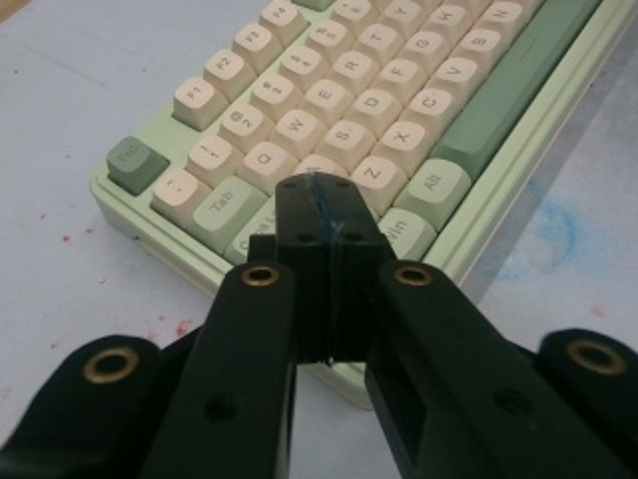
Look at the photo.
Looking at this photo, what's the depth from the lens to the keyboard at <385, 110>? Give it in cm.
16.4 cm

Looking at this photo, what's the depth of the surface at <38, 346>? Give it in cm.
16.9 cm

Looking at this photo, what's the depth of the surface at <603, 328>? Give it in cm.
14.2 cm

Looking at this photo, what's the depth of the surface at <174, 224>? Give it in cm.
15.7 cm

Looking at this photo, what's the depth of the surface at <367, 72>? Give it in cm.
17.6 cm

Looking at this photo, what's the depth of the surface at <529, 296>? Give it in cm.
15.1 cm

